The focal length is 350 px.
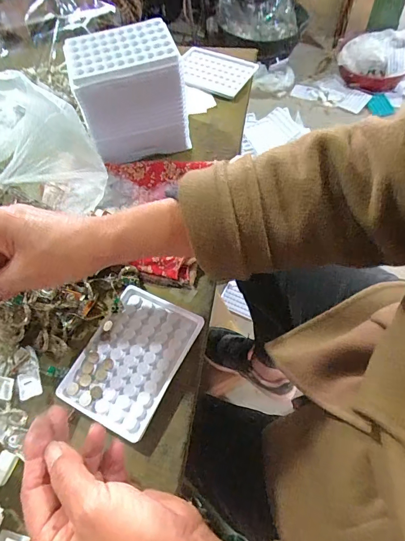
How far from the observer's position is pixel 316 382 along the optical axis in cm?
38.1

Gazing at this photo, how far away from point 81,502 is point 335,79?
1995 millimetres

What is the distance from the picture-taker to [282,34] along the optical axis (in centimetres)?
171.7

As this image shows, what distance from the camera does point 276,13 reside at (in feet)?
5.600

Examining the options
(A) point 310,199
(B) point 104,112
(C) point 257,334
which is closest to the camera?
(A) point 310,199

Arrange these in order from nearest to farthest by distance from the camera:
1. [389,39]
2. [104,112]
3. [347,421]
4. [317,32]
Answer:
[347,421] → [104,112] → [389,39] → [317,32]

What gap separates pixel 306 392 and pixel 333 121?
5.333ft

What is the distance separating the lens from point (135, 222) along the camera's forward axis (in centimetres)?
27.3

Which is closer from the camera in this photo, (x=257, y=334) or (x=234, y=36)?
(x=257, y=334)

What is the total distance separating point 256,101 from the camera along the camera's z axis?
1711mm

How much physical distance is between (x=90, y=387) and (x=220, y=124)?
408 millimetres

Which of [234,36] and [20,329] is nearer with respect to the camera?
[20,329]

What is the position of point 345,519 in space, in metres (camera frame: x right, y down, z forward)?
(0.131, 0.226, 0.323)

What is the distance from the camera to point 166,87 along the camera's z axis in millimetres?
414

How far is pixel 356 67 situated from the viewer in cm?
163.6

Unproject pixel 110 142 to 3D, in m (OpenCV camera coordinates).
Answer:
(-0.121, -0.168, 0.466)

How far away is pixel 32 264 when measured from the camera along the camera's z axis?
0.874ft

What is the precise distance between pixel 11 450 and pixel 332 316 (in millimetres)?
384

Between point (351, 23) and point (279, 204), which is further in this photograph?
point (351, 23)

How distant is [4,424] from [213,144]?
42.3 centimetres

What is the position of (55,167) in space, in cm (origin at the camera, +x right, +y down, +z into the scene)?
(-17.4, -12.2, 42.0)

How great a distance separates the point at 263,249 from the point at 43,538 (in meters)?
0.238

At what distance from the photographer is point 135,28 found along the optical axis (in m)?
0.430
